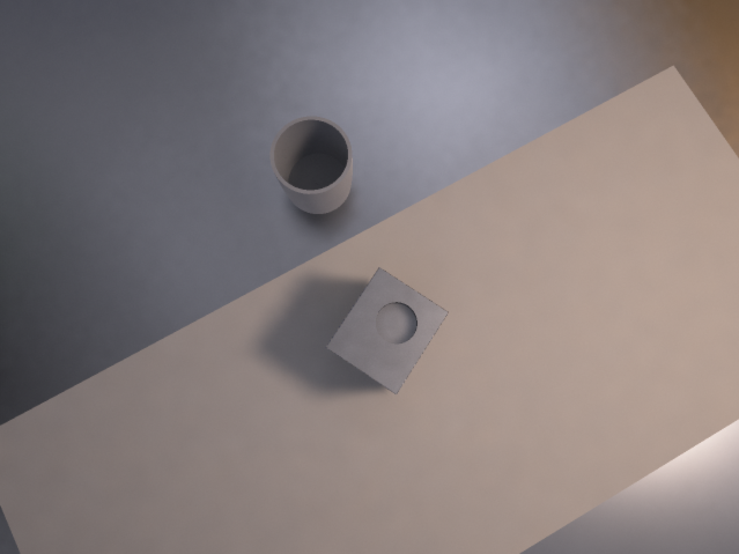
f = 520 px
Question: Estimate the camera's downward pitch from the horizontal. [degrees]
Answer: 81 deg.

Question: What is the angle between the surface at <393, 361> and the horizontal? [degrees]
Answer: 0 deg.

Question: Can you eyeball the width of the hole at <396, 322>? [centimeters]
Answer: 2.9 cm.

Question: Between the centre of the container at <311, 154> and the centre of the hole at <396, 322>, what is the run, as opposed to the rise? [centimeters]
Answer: 14.0 cm.

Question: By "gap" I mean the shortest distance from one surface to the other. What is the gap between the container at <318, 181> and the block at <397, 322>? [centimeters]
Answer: 6.9 cm.

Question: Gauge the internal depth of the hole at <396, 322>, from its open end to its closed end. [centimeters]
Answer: 0.7 cm.

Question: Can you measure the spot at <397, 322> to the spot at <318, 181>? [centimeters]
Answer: 15.2 cm.

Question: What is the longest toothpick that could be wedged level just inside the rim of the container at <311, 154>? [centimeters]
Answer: 5.5 cm.

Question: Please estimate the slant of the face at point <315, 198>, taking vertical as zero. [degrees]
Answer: 1 deg.

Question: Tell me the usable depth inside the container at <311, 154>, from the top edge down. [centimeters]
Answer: 5.9 cm.

